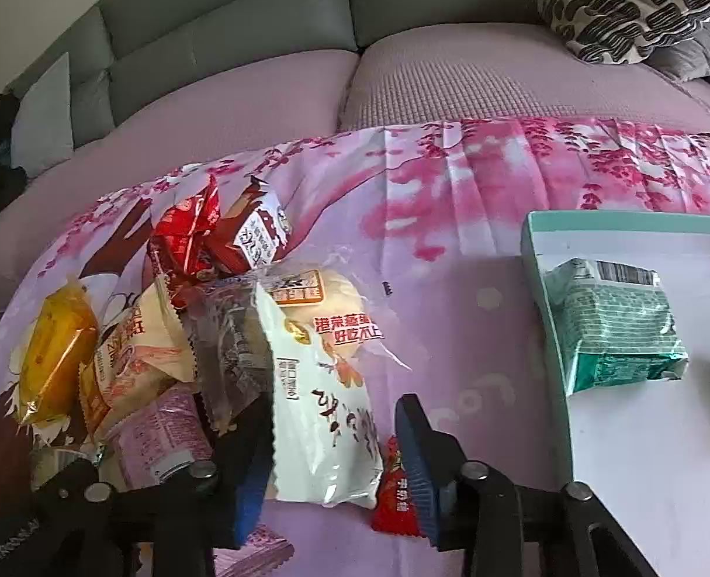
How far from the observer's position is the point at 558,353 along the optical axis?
0.392 feet

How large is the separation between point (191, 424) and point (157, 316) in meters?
0.06

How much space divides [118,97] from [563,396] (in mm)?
1271

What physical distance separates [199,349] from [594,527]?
0.16 meters

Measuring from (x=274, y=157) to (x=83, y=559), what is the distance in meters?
0.34

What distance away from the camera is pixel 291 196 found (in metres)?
0.27

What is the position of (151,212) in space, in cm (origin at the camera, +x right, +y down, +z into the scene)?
(-20.1, -7.9, 31.3)

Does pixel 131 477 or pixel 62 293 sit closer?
pixel 131 477

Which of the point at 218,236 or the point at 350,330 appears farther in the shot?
the point at 218,236

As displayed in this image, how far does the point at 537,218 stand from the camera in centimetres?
16.9

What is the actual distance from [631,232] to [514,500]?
0.586 ft

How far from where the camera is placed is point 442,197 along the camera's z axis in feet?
0.77

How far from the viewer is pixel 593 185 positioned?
0.21 metres

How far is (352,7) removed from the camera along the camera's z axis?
0.70 m

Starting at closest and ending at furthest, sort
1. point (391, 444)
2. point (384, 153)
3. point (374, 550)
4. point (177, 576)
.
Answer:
point (177, 576) → point (374, 550) → point (391, 444) → point (384, 153)

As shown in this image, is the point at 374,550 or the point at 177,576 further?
the point at 374,550

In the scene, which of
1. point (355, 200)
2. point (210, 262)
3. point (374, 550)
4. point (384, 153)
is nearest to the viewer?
point (374, 550)

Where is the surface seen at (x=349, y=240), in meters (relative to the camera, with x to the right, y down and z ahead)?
(-0.003, -0.030, 0.227)

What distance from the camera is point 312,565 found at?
0.11m

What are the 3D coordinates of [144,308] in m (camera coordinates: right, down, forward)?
(-0.115, 0.010, 0.173)

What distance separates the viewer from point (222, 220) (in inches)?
7.82

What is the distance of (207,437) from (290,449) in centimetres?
7.4

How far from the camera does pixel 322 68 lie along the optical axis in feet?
2.02
